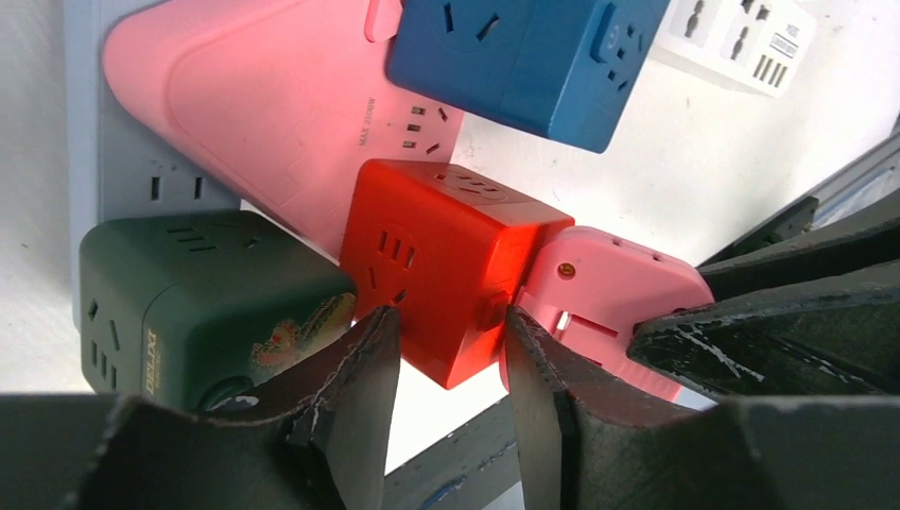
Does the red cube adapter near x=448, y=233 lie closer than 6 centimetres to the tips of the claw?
yes
